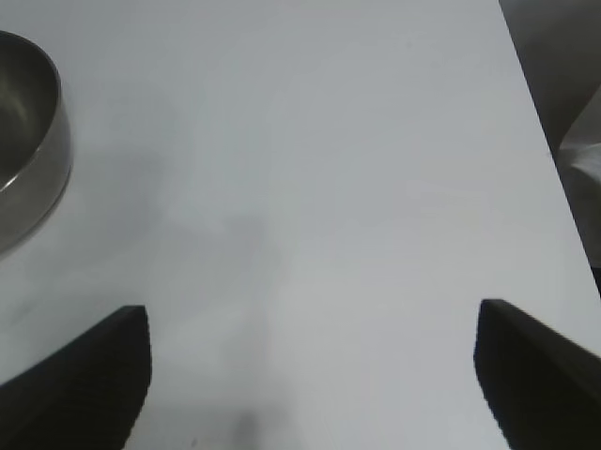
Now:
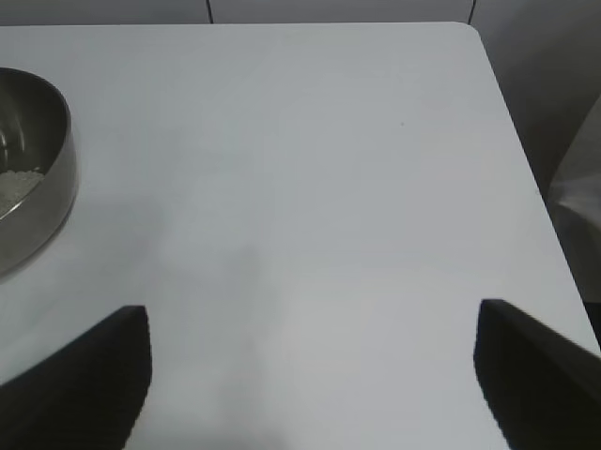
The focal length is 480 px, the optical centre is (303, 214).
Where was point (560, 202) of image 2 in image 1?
[572, 164]
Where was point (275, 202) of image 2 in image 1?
[279, 170]
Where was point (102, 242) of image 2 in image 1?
[103, 214]
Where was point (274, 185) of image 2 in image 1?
[278, 152]
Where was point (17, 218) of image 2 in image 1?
[12, 196]
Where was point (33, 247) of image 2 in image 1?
[32, 222]
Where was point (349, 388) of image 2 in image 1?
[355, 363]
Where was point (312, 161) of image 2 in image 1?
[316, 126]
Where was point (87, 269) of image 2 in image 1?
[89, 242]
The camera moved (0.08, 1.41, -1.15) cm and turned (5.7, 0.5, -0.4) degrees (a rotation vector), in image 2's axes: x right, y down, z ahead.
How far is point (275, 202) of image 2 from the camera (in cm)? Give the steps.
Same point in image 1: (279, 170)
Lens distortion: small
With the camera's turn undone = (279, 170) rotated by (-5.7, -0.5, 0.4) degrees = (275, 218)
Disparity in y = 218 - 202 = 16 px
Pixels from centre = 218 - 214 = 4 px
Depth = (focal length * move down - pixels from centre * move ahead) / disparity = (480 * 1.41 - 4 * (-1.15)) / 16 = (676.8 - (-4.6)) / 16 = 681.4 / 16 = 42.6 cm
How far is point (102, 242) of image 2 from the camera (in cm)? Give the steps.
Same point in image 1: (103, 214)
Lens distortion: small
With the camera's turn undone = (103, 214) rotated by (-5.7, -0.5, 0.4) degrees = (97, 261)
Disparity in y = 261 - 242 = 19 px
Pixels from centre = 261 - 214 = 47 px
Depth = (focal length * move down - pixels from centre * move ahead) / disparity = (480 * 1.41 - 47 * (-1.15)) / 19 = (676.8 - (-54.05)) / 19 = 730.85 / 19 = 38.5 cm
